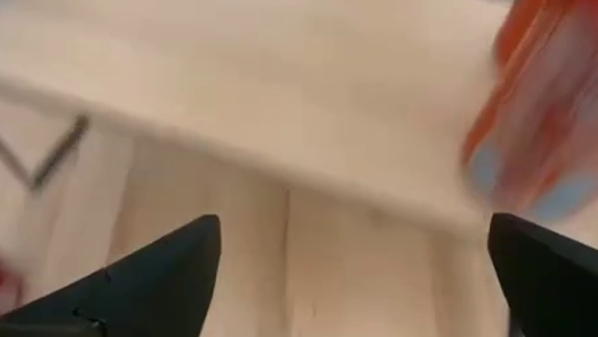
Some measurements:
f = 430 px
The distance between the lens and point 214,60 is 0.25 metres.
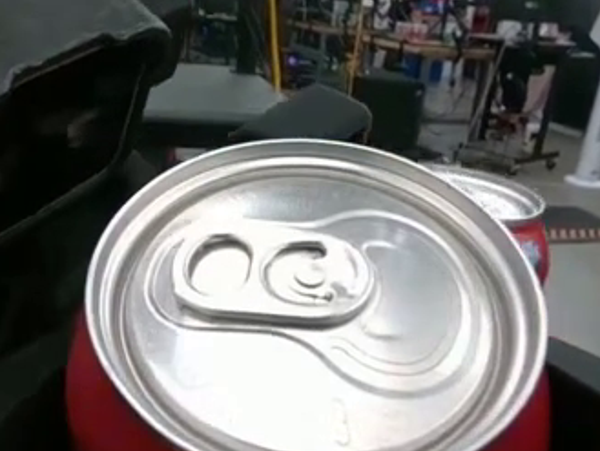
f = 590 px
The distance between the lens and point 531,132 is 4.25 metres.
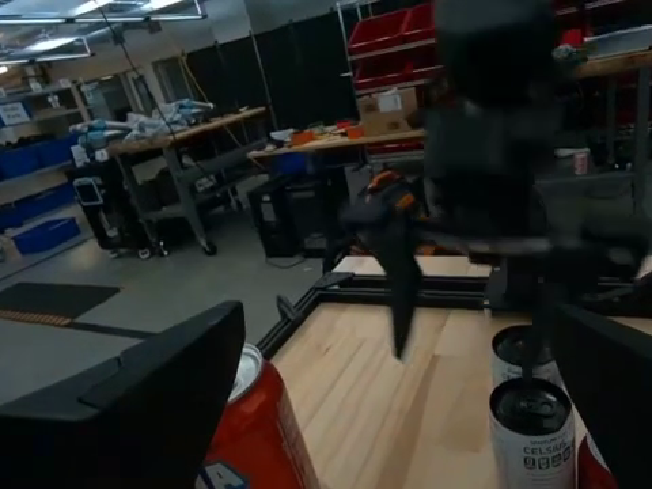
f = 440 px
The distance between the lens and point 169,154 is 3.51 metres.
